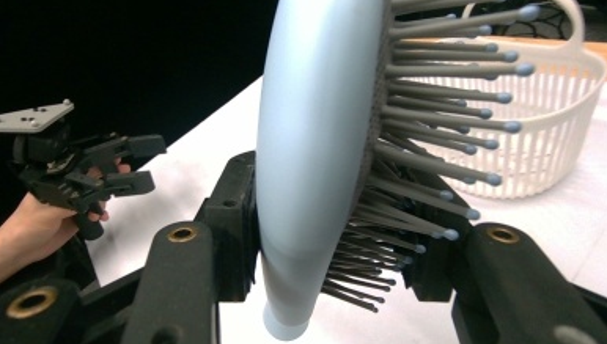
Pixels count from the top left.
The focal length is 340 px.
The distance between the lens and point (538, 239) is 25.5 cm.
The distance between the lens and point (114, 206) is 48.6 cm.
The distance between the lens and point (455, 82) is 39.2 cm.
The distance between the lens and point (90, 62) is 94.6 cm.
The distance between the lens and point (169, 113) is 115.0 cm.
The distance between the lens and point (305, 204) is 6.2 cm.
